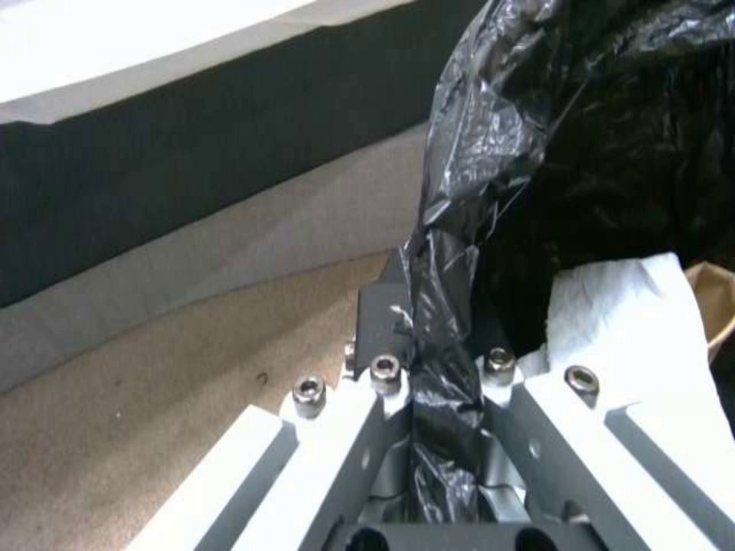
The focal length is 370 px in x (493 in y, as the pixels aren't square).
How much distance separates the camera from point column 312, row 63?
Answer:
around 14.0 inches
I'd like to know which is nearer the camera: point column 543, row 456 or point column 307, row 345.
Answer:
point column 543, row 456
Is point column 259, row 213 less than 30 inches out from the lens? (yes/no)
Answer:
yes
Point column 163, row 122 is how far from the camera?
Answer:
around 12.1 inches
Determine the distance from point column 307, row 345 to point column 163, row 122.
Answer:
around 10.9 inches
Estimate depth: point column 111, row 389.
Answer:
around 19.1 inches
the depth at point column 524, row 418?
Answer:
around 3.3 inches
